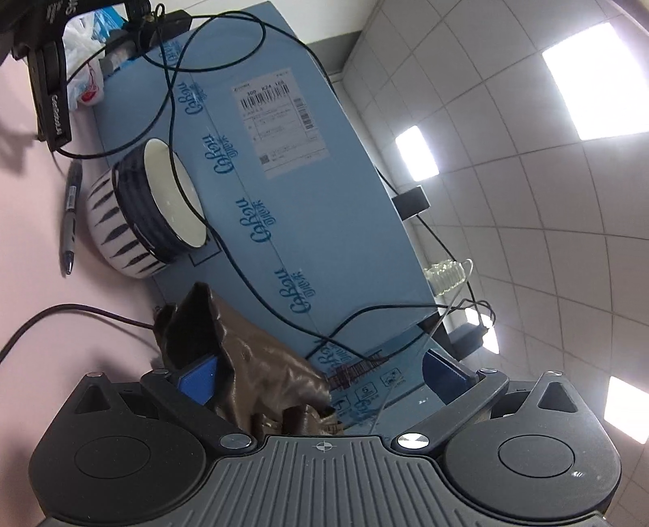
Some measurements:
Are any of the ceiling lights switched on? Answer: Yes, several are lit.
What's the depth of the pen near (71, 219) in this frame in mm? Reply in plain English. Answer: In camera coordinates, the pen near (71, 219) has a depth of 171mm.
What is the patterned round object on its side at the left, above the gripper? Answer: A striped cup or bowl
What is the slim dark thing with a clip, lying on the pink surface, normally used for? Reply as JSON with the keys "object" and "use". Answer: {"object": "pen", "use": "writing"}
